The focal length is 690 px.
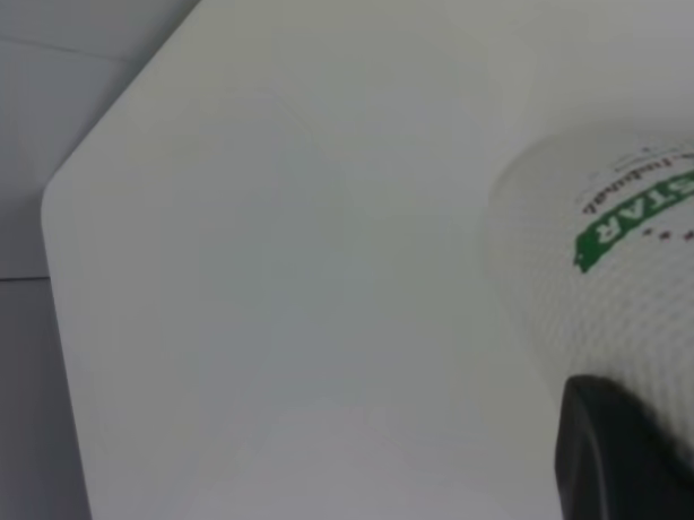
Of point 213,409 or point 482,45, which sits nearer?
point 482,45

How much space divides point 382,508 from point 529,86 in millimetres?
198

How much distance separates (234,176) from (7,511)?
418 mm

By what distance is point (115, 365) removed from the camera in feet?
1.695

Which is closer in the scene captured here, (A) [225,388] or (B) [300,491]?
(B) [300,491]

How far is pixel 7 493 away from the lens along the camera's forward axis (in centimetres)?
61.6

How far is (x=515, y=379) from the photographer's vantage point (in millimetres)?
267

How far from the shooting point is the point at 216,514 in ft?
1.394

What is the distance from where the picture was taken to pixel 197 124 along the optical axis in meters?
0.417

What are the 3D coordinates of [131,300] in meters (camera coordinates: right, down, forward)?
(-0.152, 0.028, 0.492)

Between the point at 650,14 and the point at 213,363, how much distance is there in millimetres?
302

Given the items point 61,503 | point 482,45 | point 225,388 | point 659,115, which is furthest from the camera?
point 61,503

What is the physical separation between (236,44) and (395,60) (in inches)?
4.75

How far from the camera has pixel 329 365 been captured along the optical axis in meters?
0.345

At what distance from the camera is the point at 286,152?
35.7 cm

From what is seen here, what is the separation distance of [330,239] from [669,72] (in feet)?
0.551

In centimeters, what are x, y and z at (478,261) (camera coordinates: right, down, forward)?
(5.3, 0.1, 27.7)

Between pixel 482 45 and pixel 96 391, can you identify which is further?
pixel 96 391

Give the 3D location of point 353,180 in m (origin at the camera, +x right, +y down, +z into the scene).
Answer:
(0.003, -0.037, 0.323)

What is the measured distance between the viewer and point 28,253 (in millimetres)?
674

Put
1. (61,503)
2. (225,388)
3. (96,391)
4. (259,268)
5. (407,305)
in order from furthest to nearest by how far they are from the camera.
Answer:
(61,503), (96,391), (225,388), (259,268), (407,305)

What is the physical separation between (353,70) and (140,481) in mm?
337

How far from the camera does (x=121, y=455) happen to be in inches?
20.30
